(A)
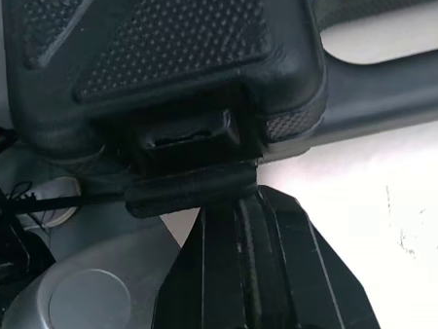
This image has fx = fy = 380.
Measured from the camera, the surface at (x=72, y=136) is 6.0 centimeters away.
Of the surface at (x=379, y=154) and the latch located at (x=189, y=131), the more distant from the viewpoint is the surface at (x=379, y=154).
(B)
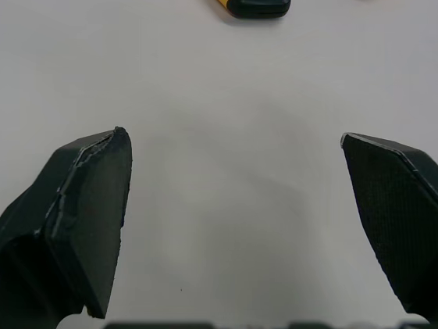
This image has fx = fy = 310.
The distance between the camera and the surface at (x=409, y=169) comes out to 6.5 centimeters.
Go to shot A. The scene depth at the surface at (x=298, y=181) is 11.5 centimeters.
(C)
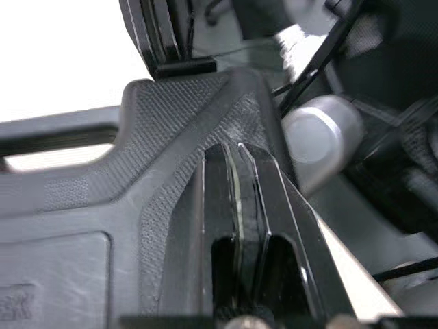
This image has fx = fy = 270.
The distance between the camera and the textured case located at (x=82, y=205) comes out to 9.1 centimeters.
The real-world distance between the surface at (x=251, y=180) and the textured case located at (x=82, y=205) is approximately 6.0 centimeters.
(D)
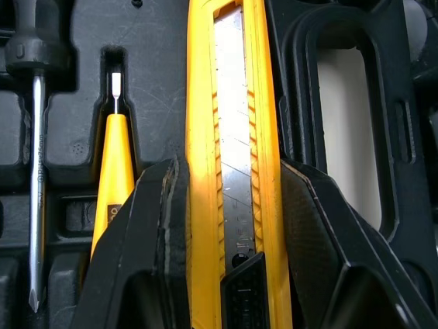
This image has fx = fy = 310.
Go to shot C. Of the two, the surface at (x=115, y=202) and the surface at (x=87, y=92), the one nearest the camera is the surface at (x=115, y=202).
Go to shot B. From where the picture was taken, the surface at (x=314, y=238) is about 10.5 centimeters away.
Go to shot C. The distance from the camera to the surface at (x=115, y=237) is 8.5 centimeters.
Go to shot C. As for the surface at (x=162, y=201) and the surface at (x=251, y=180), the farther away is the surface at (x=162, y=201).
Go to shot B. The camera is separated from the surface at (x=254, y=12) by 16.8 centimeters.
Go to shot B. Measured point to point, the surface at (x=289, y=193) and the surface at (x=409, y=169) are 5.6 centimeters apart.
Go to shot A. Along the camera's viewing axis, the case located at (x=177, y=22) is 6.0 centimeters out.
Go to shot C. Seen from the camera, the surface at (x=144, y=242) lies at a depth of 8.4 centimeters.
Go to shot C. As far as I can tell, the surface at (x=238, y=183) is 6.6 centimeters from the camera.
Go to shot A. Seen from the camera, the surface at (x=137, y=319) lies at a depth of 26.2 centimeters.
